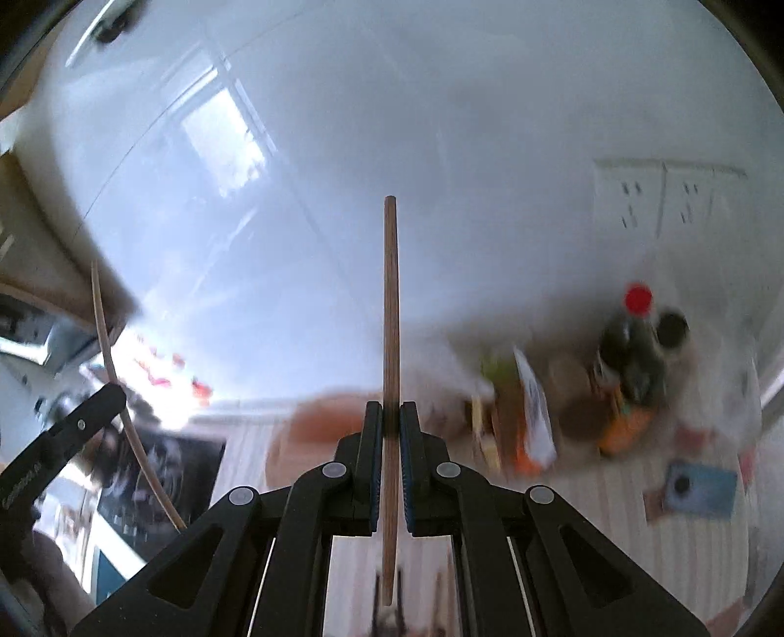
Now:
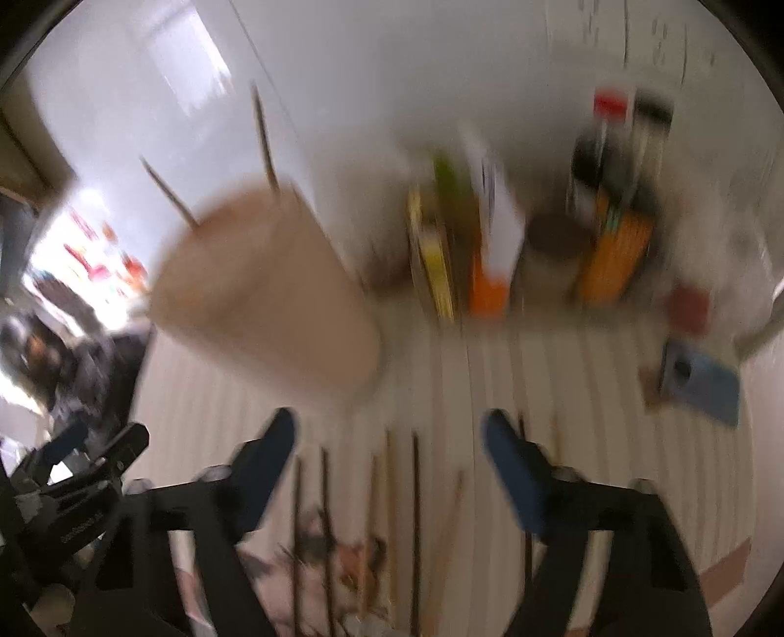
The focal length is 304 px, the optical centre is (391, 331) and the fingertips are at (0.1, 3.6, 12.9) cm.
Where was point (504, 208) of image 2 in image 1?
[545, 421]
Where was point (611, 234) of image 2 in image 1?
[623, 418]
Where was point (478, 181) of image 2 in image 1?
[527, 394]
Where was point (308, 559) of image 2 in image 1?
out of view
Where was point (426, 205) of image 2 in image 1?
[485, 411]
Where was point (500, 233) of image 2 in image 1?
[539, 439]
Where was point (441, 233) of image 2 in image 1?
[496, 434]
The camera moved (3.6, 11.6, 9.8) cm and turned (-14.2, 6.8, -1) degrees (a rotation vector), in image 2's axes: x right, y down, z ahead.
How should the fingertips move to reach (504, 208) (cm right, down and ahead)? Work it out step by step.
In image 1: (545, 421)
Lens distortion: too large to triangulate
Estimated depth: about 19.7 cm
Right of the camera: about 8.3 cm
Down from the camera: about -8.9 cm
Offset = (right, down, depth) - fingertips = (8.3, -8.9, 19.7) - (0.1, 3.6, 12.9) = (8.2, -12.5, 6.8) cm
Would closing now pinch that exact spot? no
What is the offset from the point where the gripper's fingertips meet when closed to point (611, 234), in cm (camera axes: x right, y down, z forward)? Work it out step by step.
In image 1: (623, 418)
Lens distortion: too large to triangulate
Estimated depth: about 20.1 cm
Right of the camera: about 19.0 cm
Down from the camera: about -8.4 cm
Offset = (right, down, depth) - fingertips = (19.0, -8.4, 20.1) - (0.1, 3.6, 12.9) = (18.9, -12.0, 7.2) cm
Would closing now pinch that exact spot? no
